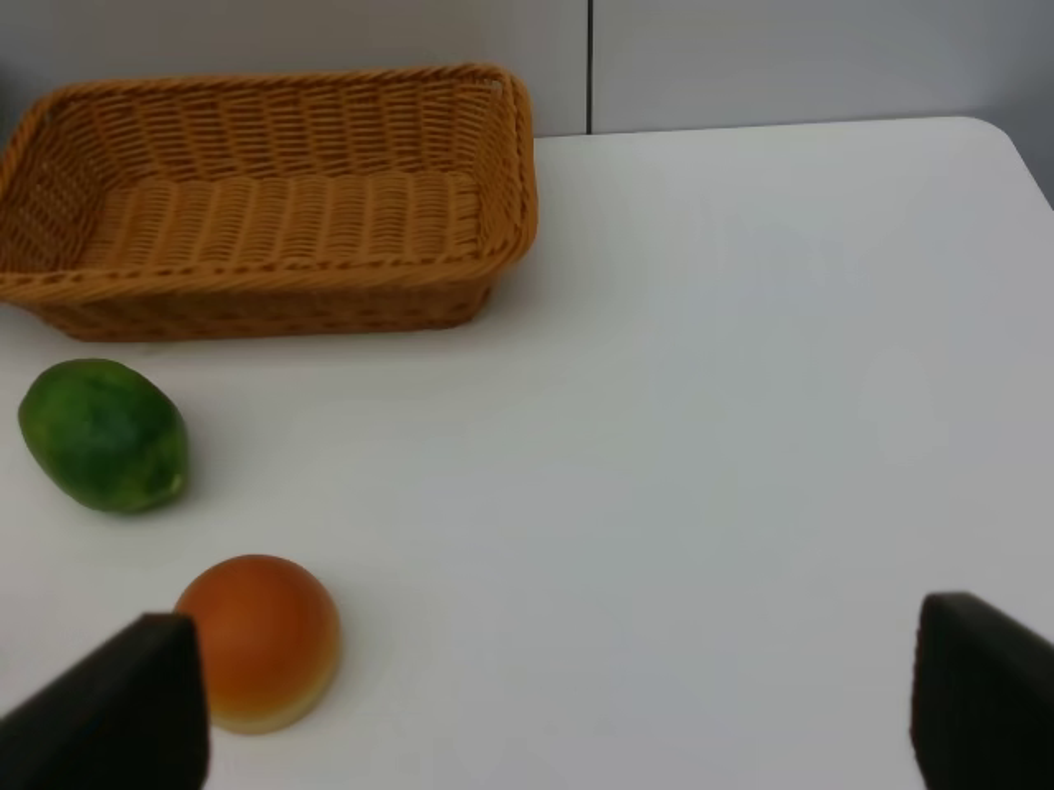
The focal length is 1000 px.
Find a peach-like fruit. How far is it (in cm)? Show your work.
Location: (261, 639)
Edge pixels: (239, 557), (293, 721)
Size in pixels = √((293 − 239)² + (721 − 557)²) = 173 px
True size ≈ 6.7 cm
Depth = focal length × true size / size in pixels = 1000 × 6.7 / 173 = 38.7 cm
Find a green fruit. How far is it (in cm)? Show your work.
Location: (104, 435)
Edge pixels: (43, 372), (172, 501)
Size in pixels = √((172 − 43)² + (501 − 372)²) = 182 px
True size ≈ 8.2 cm
Depth = focal length × true size / size in pixels = 1000 × 8.2 / 182 = 45.1 cm
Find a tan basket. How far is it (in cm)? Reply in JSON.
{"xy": [272, 204], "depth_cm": 63.9}
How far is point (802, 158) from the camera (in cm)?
65.9
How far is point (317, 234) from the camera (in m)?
0.62
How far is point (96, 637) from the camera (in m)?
0.43
